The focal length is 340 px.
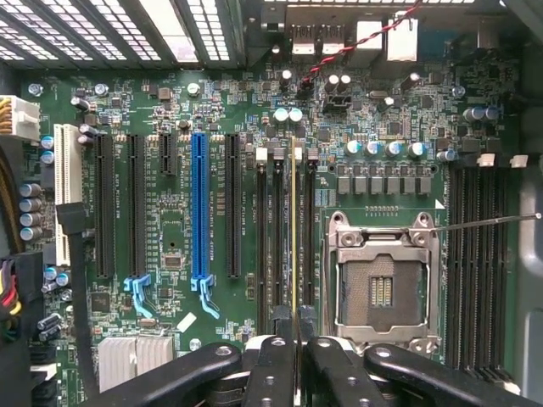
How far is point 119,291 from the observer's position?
0.216 metres

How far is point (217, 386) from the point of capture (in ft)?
0.300

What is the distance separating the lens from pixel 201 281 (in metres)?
0.203

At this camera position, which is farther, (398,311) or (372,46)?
(398,311)

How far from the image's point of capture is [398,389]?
9.2cm

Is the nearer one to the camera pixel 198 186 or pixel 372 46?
pixel 372 46

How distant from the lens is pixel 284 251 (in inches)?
8.42

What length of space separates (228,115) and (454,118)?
0.477 ft

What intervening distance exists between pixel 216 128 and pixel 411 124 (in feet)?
0.410

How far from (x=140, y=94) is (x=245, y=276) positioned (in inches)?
5.32

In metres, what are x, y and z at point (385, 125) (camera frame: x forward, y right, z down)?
(0.215, 0.074, -0.053)

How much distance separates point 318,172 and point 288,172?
0.019 metres

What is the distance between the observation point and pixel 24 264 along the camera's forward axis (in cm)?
19.8

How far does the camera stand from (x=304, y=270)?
215mm

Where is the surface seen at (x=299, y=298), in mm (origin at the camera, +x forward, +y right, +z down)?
(215, 19, 59)

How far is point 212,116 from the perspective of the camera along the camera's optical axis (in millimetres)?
213

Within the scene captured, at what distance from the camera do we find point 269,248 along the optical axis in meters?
0.215

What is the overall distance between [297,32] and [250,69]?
0.037 metres

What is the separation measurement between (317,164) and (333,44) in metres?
0.071

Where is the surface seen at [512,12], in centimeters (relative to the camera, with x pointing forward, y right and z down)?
(18.1, 13.2, -10.7)

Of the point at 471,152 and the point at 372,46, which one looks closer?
the point at 372,46
